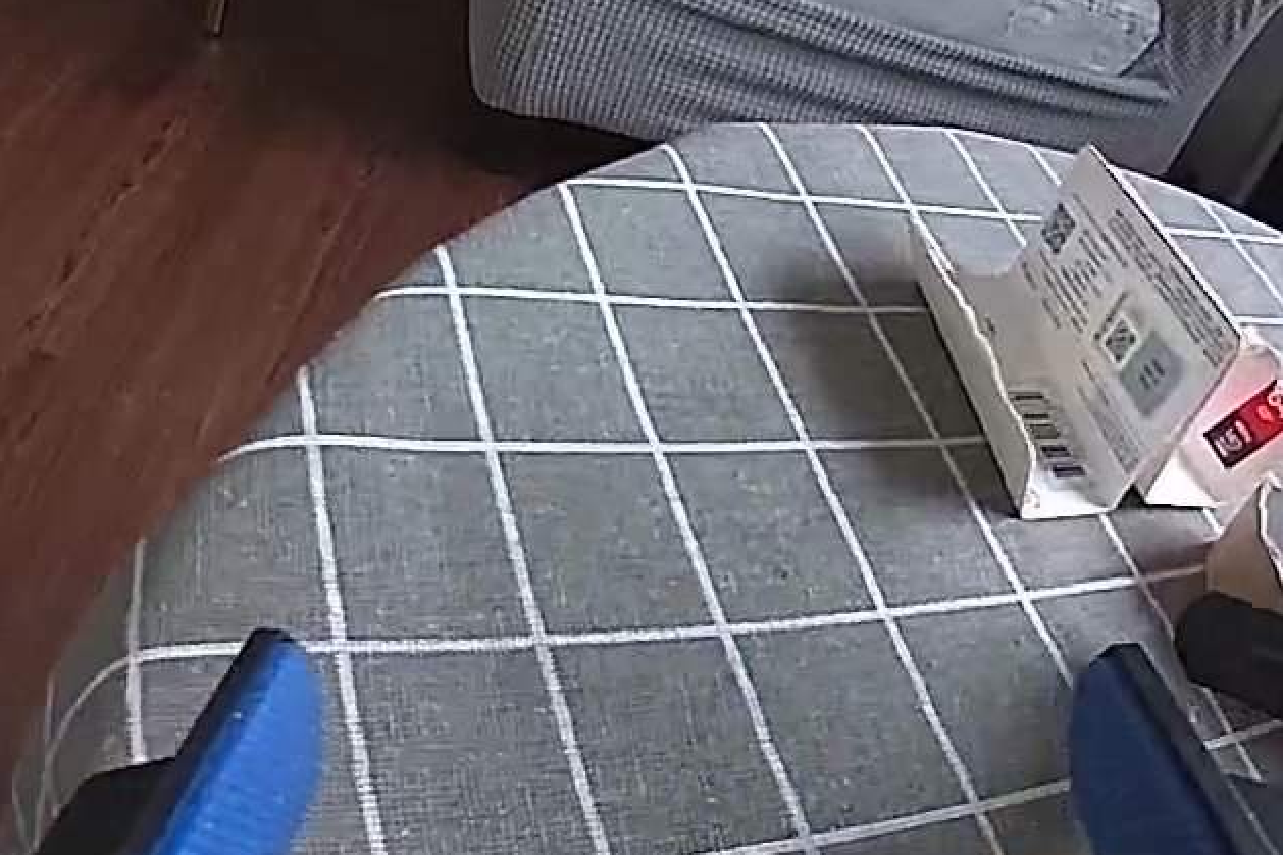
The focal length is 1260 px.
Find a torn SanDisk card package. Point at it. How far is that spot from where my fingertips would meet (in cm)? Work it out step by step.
Where the fingertips would meet: pixel (685, 656), depth: about 13.1 cm
Torn SanDisk card package: pixel (1110, 380), depth: about 26.8 cm
Forward = object depth - fingertip depth = 26.8 - 13.1 = 13.7 cm
Right of the fingertips: about 9.4 cm
Down from the fingertips: about -2.3 cm
Straight-line distance = sqrt(forward^2 + right^2 + down^2) = sqrt(13.7^2 + 9.4^2 + (-2.3)^2) = 16.8 cm
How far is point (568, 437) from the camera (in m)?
0.231
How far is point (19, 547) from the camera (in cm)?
73.3
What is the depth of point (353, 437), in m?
0.213
